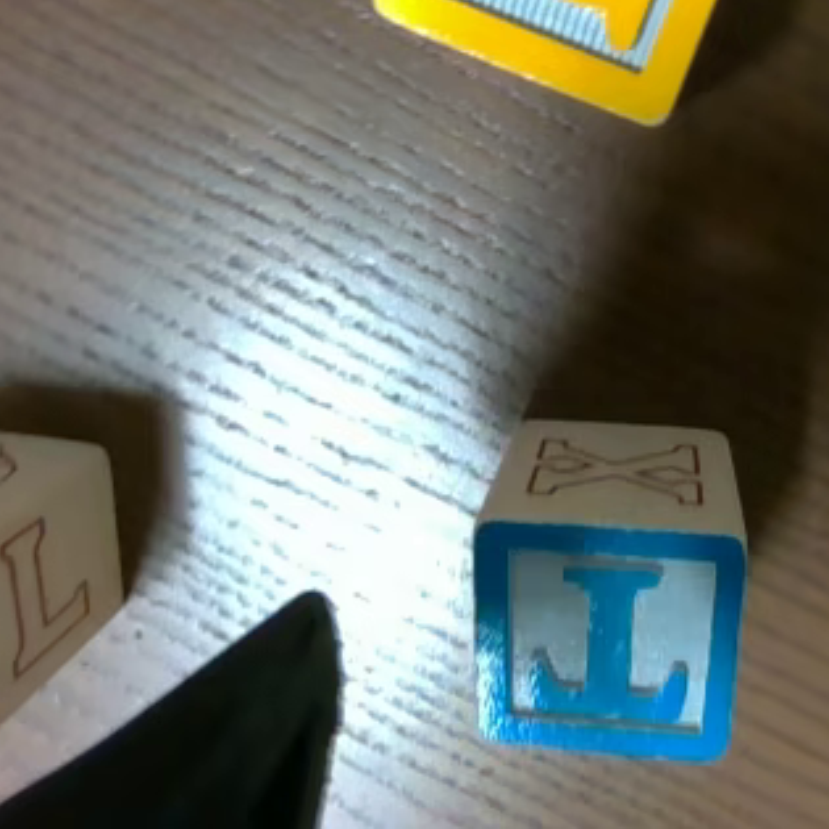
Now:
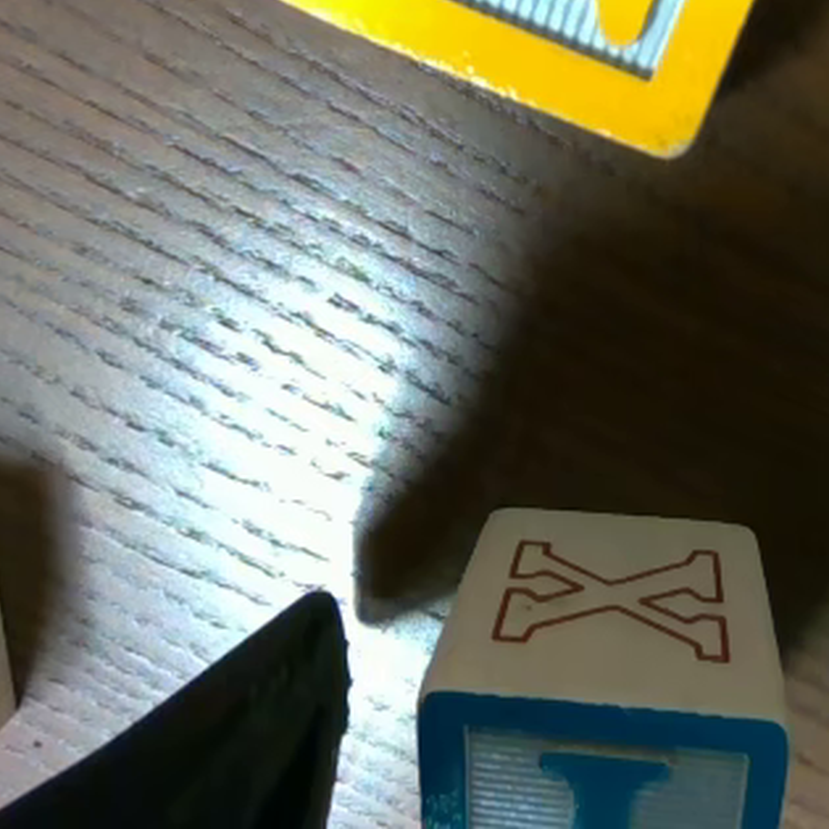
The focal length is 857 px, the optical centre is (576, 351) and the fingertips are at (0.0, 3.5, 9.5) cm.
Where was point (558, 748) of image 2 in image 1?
[576, 564]
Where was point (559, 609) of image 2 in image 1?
[575, 477]
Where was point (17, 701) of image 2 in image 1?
[124, 596]
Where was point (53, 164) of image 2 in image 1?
[181, 150]
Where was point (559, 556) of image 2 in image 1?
[574, 447]
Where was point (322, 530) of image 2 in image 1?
[383, 443]
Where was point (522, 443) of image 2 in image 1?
[546, 368]
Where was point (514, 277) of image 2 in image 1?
[537, 234]
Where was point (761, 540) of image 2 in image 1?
[730, 440]
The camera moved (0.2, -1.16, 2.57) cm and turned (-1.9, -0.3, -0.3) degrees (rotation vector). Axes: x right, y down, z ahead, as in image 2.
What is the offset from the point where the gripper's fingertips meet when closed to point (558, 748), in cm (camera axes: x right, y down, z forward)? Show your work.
Match in image 1: (576, 564)
Lens distortion: small
Without the rotation = (576, 564) rotated by (1.9, 0.3, 0.3) degrees = (579, 534)
Disparity in y = 534 − 748 = -214 px
Pixels from centre = 534 − 351 = 183 px
Depth = (focal length × move down − pixels from centre × move ahead) / disparity = (857 × (-1.16) − 183 × 2.57) / (-214) = (-994.12 − 470.31) / (-214) = -1464.43 / (-214) = 6.8 cm
Right of the camera = (x − centre x) × depth / focal length = (558 − 576) × 6.8 / 857 = -0.1 cm
Down from the camera = (y − centre y) × depth / focal length = (748 − 351) × 6.8 / 857 = 3.2 cm
From the fingertips = (right, down, depth) − fingertips = (-0.1, 3.2, 6.8) − (0.0, 3.5, 9.5) = (-0.1, -0.3, -2.7) cm
Between the fingers? maybe
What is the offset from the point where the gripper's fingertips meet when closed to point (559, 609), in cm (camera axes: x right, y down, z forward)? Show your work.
Match in image 1: (575, 477)
Lens distortion: small
Without the rotation = (575, 477) rotated by (1.9, 0.3, 0.3) degrees = (579, 448)
Disparity in y = 448 − 609 = -161 px
Pixels from centre = 448 − 351 = 97 px
Depth = (focal length × move down − pixels from centre × move ahead) / disparity = (857 × (-1.16) − 97 × 2.57) / (-161) = (-994.12 − 249.29) / (-161) = -1243.41 / (-161) = 7.7 cm
Right of the camera = (x − centre x) × depth / focal length = (559 − 576) × 7.7 / 857 = -0.2 cm
Down from the camera = (y − centre y) × depth / focal length = (609 − 351) × 7.7 / 857 = 2.3 cm
From the fingertips = (right, down, depth) − fingertips = (-0.2, 2.3, 7.7) − (0.0, 3.5, 9.5) = (-0.2, -1.2, -1.8) cm
Between the fingers? maybe
